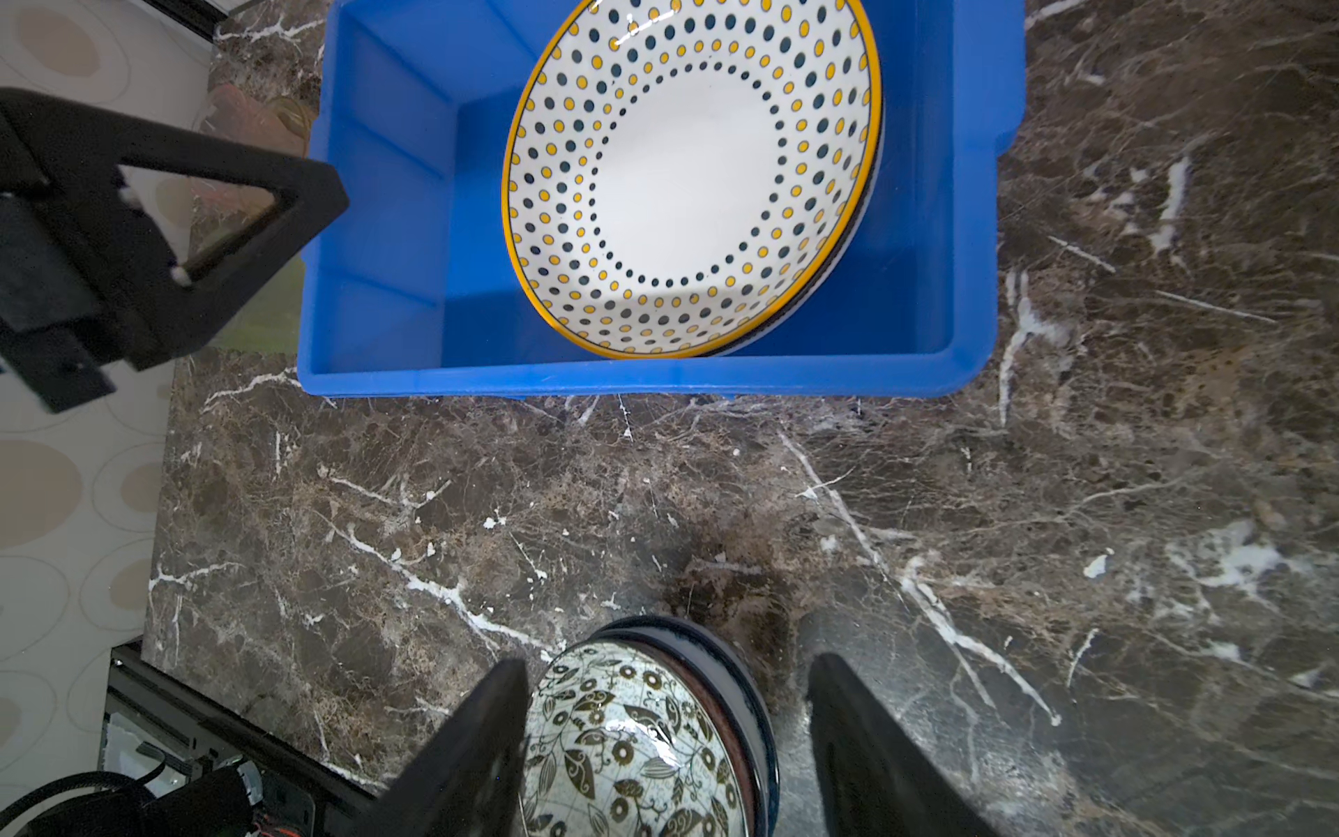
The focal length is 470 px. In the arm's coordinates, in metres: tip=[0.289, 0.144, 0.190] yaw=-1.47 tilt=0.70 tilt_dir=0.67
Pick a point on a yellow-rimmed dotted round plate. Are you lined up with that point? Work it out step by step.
Yellow-rimmed dotted round plate: at (699, 123)
Going straight down, the gripper lands at: (801, 545)
Gap right in the image: about -0.042 m
Gap up in the image: about 0.217 m
Image right, in the arm's axes = (cos(yaw), sin(yaw)) = (cos(-1.47), sin(-1.47)) = (0.101, -0.995)
Image up, in the arm's axes = (-sin(yaw), cos(yaw)) = (0.995, 0.101)
Move = gap right * image right + gap up * image up = -0.042 * (0.101, -0.995) + 0.217 * (0.995, 0.101) = (0.212, 0.064) m
Target = tip + move = (0.289, 0.144) + (0.212, 0.064) = (0.501, 0.208) m
Distance to move = sqrt(0.212^2 + 0.064^2) = 0.221 m
Lined up (within 0.02 m)? 0.221 >= 0.02, so no
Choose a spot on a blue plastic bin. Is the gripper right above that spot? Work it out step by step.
Blue plastic bin: at (429, 65)
Going straight down, the gripper lands at: (801, 545)
Gap right in the image: about -0.245 m
Gap up in the image: about 0.311 m
Image right, in the arm's axes = (cos(yaw), sin(yaw)) = (cos(-1.47), sin(-1.47)) = (0.101, -0.995)
Image up, in the arm's axes = (-sin(yaw), cos(yaw)) = (0.995, 0.101)
Move = gap right * image right + gap up * image up = -0.245 * (0.101, -0.995) + 0.311 * (0.995, 0.101) = (0.285, 0.275) m
Target = tip + move = (0.289, 0.144) + (0.285, 0.275) = (0.574, 0.419) m
Distance to move = sqrt(0.285^2 + 0.275^2) = 0.396 m
Lined up (within 0.02 m)? 0.396 >= 0.02, so no
